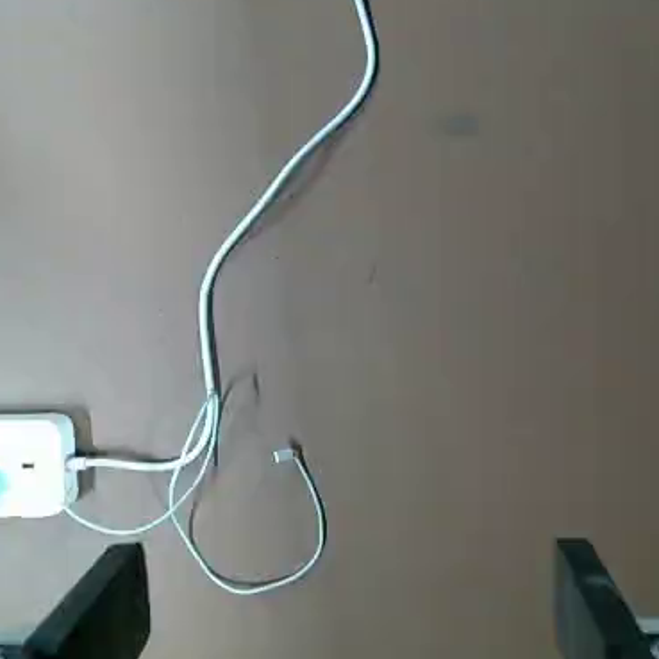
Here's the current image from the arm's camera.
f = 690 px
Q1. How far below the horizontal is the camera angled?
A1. 82°.

